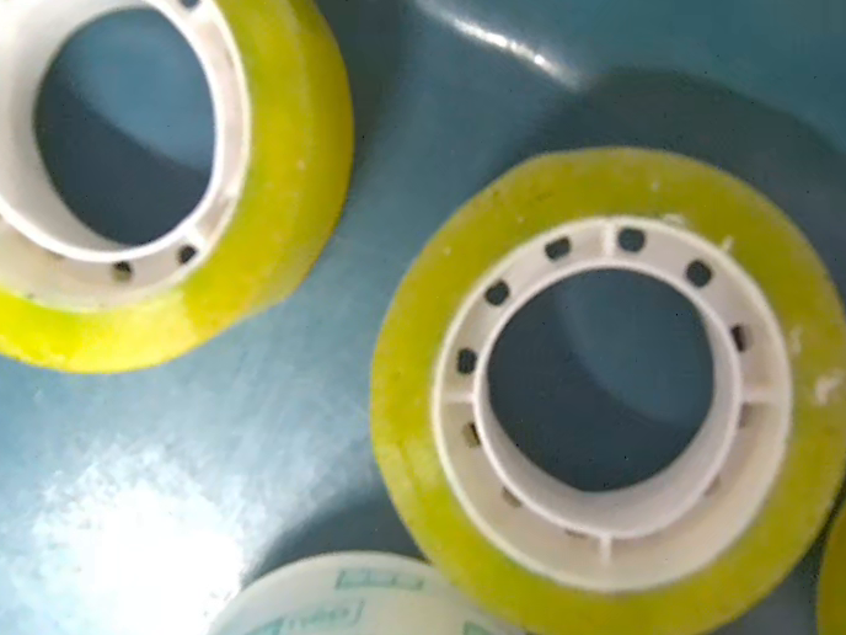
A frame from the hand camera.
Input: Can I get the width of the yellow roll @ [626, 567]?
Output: 47 mm
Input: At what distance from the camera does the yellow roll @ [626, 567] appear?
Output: 86 mm
